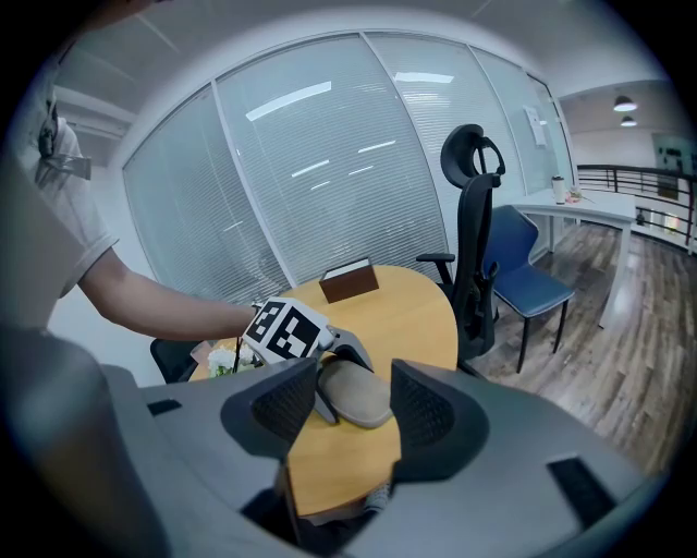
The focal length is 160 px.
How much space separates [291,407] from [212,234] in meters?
1.239

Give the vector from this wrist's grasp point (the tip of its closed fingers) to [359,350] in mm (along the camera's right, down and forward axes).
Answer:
(19, 66, 156)

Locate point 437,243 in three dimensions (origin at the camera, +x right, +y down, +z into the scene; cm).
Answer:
(58.6, -25.0, 104.9)

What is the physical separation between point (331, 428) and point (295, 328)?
187mm

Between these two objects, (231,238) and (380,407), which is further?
(231,238)

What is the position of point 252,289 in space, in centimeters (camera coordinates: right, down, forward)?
(-68.4, 6.6, 101.6)

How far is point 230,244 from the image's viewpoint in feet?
2.962

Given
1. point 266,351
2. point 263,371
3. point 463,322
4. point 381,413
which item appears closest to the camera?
point 263,371

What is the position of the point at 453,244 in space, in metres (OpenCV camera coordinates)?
(0.725, -0.251, 1.057)

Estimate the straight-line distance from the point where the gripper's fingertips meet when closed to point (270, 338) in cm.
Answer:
8.4

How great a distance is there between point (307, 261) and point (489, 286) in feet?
3.068

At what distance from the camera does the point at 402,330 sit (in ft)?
1.167

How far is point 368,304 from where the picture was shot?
51.0 centimetres

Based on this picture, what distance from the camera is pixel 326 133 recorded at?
2.502 ft

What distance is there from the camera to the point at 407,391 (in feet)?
0.251

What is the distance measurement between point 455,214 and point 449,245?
0.227m

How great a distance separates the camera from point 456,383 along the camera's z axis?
0.191 ft

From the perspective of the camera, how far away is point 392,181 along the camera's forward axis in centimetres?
89.3

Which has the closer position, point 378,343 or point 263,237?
point 378,343

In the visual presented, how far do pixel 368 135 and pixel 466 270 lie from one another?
3.115 ft

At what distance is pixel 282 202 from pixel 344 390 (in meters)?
0.984

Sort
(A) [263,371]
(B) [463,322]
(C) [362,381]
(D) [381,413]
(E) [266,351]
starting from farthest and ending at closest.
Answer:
(B) [463,322]
(C) [362,381]
(D) [381,413]
(E) [266,351]
(A) [263,371]

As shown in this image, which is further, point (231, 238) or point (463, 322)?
point (231, 238)

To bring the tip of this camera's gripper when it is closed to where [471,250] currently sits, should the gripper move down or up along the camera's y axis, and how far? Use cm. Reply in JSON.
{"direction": "up", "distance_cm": 12.3}

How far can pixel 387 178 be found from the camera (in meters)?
0.883

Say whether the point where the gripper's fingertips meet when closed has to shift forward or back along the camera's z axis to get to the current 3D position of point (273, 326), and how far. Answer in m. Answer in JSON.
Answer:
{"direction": "forward", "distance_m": 0.046}

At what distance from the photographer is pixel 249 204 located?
33.26 inches
